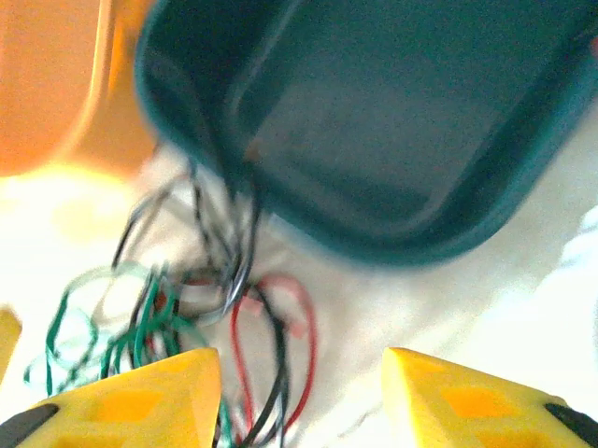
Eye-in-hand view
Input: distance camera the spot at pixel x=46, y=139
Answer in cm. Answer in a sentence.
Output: Seen from the camera, the spot at pixel x=46, y=139 lies at a depth of 24.1 centimetres.
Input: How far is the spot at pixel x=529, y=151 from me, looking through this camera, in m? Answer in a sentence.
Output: The spot at pixel x=529, y=151 is at a depth of 0.120 metres.
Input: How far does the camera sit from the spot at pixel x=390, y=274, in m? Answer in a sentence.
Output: The depth of the spot at pixel x=390, y=274 is 0.185 metres.
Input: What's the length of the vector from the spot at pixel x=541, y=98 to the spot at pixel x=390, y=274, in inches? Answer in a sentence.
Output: From the spot at pixel x=541, y=98 to the spot at pixel x=390, y=274 it is 4.1 inches.
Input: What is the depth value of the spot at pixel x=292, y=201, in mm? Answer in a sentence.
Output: From where the picture was taken, the spot at pixel x=292, y=201 is about 195 millimetres away.
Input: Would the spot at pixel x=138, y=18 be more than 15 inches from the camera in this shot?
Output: no
